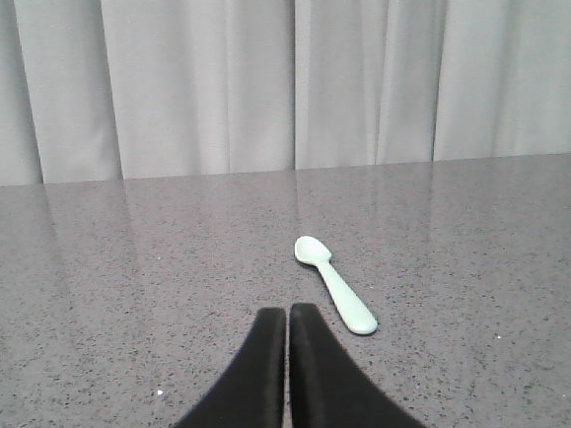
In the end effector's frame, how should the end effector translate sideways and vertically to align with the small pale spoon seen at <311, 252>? right 3.1 centimetres, then down 13.1 centimetres
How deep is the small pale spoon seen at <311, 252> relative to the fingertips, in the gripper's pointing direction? around 31.4 centimetres
